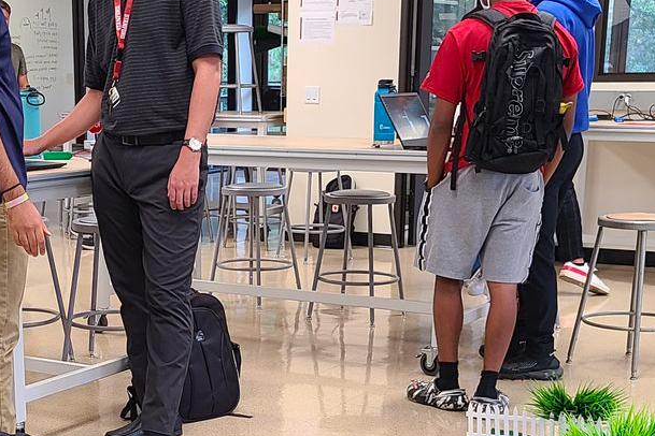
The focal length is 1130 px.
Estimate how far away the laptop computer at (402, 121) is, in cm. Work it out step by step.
Edges: (398, 92), (423, 150)
True size ≈ 24.3 cm
Size in the image = √((423 − 398)² + (150 − 92)²) = 63 px
Distance = focal length × true size ÷ size in the image = 1130 × 24.3 ÷ 63 = 435.9 cm
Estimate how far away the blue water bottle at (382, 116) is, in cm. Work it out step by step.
Edges: (385, 79), (384, 143)
True size ≈ 26.9 cm
Size in the image = √((385 − 384)² + (143 − 79)²) = 64 px
Distance = focal length × true size ÷ size in the image = 1130 × 26.9 ÷ 64 = 475.0 cm
